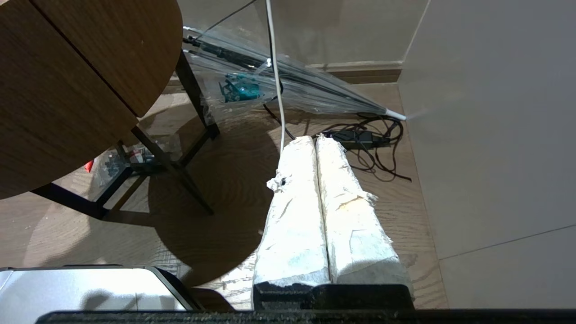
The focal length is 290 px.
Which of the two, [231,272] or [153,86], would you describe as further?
[231,272]

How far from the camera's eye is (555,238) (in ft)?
1.127

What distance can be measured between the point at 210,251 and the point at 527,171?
2.034ft

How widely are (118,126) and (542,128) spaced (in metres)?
0.502

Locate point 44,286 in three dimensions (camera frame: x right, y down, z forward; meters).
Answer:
(-0.357, 0.177, 0.422)

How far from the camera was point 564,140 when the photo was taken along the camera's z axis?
325 mm

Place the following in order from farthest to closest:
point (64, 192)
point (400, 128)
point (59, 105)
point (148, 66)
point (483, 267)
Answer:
point (400, 128) → point (64, 192) → point (483, 267) → point (148, 66) → point (59, 105)

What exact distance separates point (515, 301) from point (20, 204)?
3.570 feet

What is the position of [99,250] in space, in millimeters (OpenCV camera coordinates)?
(-453, 205, 693)

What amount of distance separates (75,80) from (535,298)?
0.588 metres

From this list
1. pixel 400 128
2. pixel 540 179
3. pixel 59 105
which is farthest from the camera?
pixel 400 128

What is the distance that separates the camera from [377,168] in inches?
29.53

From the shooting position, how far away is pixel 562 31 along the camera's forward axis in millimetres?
321

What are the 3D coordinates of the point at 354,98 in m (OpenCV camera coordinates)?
(0.185, -0.183, 0.792)

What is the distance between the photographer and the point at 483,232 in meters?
0.480

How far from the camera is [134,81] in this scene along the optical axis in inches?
11.97

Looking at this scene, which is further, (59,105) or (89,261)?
(89,261)

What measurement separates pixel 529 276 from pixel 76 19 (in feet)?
1.927

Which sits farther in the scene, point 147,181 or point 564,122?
point 147,181

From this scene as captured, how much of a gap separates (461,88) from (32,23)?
1.954 feet

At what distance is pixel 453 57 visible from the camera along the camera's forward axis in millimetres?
544

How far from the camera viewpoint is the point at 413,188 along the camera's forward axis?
0.723 metres

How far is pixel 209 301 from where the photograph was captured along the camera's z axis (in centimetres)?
63.5
